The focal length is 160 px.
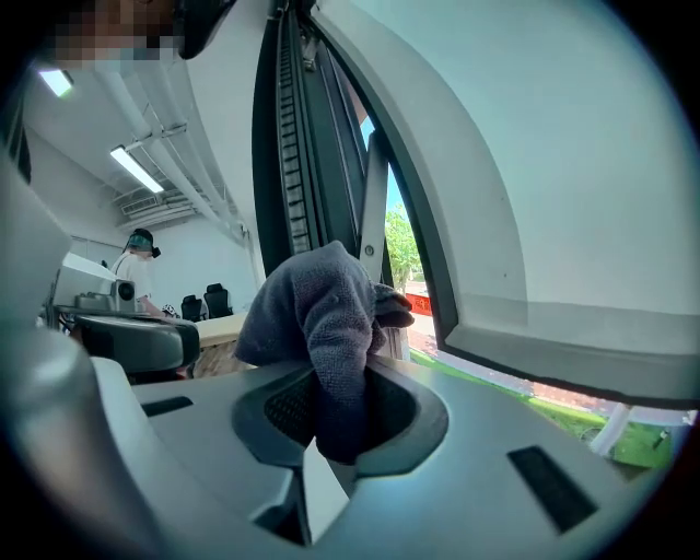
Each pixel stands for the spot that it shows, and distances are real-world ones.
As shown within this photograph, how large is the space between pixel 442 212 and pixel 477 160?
0.260ft

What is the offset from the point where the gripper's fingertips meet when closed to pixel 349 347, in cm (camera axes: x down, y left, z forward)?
(-1.7, -0.7, -2.7)

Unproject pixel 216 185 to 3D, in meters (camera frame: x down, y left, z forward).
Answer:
(-0.816, 1.202, 1.151)

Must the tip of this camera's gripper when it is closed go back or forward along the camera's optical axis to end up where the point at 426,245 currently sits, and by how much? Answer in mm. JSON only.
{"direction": "forward", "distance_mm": 93}

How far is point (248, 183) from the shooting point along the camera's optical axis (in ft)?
3.295

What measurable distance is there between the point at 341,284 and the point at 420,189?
0.188 meters

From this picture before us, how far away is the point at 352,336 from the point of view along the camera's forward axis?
82 mm

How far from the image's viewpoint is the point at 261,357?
0.327 ft

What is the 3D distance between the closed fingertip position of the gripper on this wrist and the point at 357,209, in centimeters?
15.3

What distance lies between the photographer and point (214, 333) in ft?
3.436

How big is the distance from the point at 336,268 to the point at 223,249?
12.281 feet

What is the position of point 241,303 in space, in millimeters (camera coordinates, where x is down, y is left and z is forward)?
(556, 2115, 2903)

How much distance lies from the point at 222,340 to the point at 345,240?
4.469ft

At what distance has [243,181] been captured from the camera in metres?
0.950

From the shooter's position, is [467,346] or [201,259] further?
[201,259]

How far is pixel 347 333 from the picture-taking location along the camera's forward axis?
81mm

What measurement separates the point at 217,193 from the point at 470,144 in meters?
1.958

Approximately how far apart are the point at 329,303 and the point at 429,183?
0.693 ft

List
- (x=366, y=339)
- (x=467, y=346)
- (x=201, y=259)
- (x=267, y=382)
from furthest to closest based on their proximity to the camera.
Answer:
(x=201, y=259) > (x=467, y=346) > (x=366, y=339) > (x=267, y=382)

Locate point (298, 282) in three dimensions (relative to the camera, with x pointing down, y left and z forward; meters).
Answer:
(0.004, 0.029, 0.091)

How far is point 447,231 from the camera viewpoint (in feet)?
0.654

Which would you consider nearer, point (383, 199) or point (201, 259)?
point (383, 199)

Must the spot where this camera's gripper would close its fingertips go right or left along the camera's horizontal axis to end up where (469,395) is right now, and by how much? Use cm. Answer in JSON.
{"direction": "right", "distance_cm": 5.8}

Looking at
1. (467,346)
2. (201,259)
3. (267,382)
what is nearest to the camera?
(267,382)

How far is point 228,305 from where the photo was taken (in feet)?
9.249

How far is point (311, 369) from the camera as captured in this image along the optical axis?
79 mm

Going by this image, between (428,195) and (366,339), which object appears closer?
(366,339)
